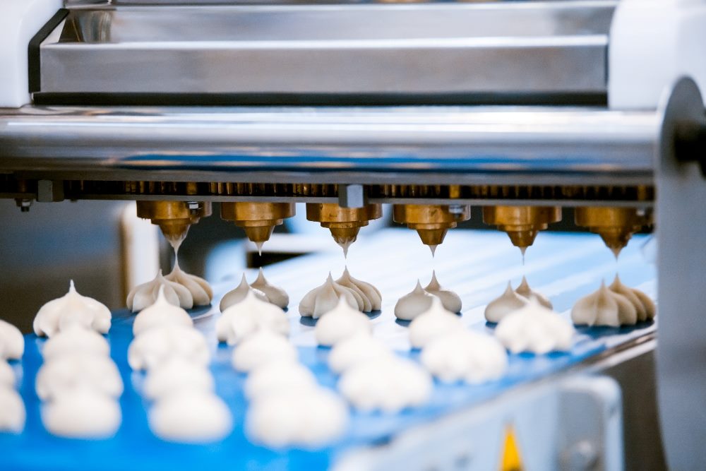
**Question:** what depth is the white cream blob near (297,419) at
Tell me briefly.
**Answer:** Approximately 81.0cm.

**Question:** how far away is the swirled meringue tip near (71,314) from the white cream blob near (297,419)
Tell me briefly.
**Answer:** Somewhere around 28.3cm.

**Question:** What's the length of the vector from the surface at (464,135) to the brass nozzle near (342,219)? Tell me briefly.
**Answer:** It's about 17.0cm.

